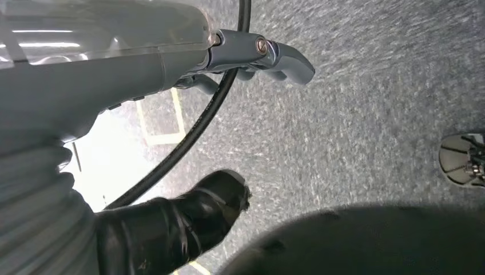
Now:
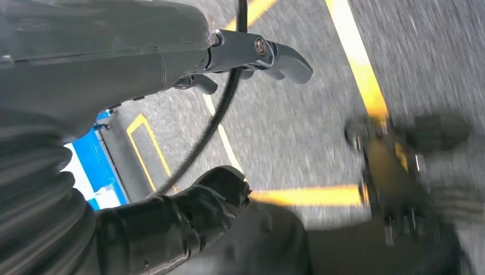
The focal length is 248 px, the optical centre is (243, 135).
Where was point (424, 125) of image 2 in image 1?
out of view
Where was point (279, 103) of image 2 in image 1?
[345, 93]
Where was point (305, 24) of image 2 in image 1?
out of view
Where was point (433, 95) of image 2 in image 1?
out of view
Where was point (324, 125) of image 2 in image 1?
[418, 104]
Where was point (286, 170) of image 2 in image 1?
[365, 183]
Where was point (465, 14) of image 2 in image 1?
out of view
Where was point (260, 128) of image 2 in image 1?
[321, 132]
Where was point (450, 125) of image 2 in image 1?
out of view
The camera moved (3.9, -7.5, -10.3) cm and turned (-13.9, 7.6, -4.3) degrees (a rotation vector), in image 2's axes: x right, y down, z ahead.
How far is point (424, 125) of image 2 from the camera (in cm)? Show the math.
In image 1: out of view, so can't triangulate
Estimated depth ≈ 30.5 cm
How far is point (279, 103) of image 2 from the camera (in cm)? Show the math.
In image 1: (345, 93)
Lens distortion: small
Without the rotation = (345, 93) rotated by (13.9, -7.6, 4.3) degrees = (319, 38)
Shift in y = 38 - 103 = -65 px
Pixels from centre = 38 - 135 = -97 px
Depth = (focal length × move down - pixels from centre × move ahead) / shift = (248 × (-7.5) - (-97) × (-10.3)) / (-65) = (-1860 - 999.1) / (-65) = -2859.1 / (-65) = 44.0 cm
